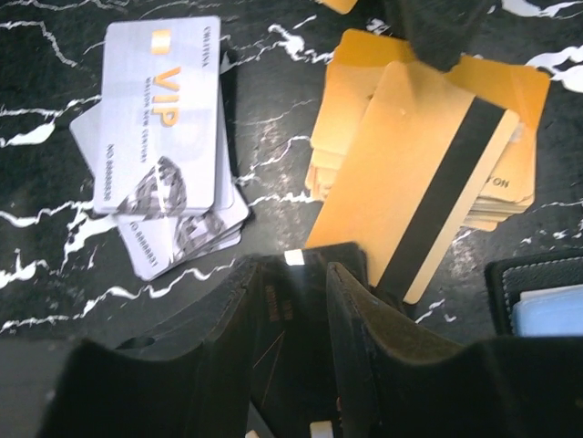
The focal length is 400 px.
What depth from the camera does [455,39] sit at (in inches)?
4.45

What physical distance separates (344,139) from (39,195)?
155 millimetres

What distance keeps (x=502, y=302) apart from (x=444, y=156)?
0.066 m

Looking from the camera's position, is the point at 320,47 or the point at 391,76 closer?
the point at 391,76

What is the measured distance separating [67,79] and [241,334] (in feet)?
0.584

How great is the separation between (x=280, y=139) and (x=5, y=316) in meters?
0.163

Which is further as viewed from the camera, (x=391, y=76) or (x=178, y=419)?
(x=391, y=76)

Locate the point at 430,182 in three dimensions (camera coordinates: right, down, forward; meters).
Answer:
(0.056, -0.015, 0.157)

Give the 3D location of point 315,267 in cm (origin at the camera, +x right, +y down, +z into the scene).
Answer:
(1.0, 2.0, 16.3)

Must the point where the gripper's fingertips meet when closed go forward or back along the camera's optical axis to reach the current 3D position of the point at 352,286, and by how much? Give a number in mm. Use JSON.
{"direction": "back", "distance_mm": 38}

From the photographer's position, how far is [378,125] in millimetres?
157

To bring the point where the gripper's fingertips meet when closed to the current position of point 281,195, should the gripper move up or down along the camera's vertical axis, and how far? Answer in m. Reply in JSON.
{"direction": "up", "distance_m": 0.030}

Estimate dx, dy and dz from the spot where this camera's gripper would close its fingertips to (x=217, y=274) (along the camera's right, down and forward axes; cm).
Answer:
(-3.5, 0.6, 3.4)

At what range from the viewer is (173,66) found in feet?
0.577

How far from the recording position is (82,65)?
20.3cm

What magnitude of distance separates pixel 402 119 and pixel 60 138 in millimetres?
168

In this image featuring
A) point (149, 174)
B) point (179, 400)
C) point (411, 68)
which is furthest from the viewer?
point (149, 174)

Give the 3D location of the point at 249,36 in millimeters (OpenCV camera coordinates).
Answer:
(-21, -88, 192)

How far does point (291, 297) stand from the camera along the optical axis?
0.163m

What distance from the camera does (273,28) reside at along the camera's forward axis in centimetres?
19.1

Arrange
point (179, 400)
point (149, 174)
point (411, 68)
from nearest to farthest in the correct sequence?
point (179, 400) < point (411, 68) < point (149, 174)

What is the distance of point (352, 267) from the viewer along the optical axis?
6.36 inches

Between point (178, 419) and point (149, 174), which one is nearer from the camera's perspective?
point (178, 419)

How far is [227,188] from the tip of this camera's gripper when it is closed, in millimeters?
50

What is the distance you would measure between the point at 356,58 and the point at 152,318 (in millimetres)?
149

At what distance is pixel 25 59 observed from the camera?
20.8 cm

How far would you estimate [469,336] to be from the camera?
0.166m
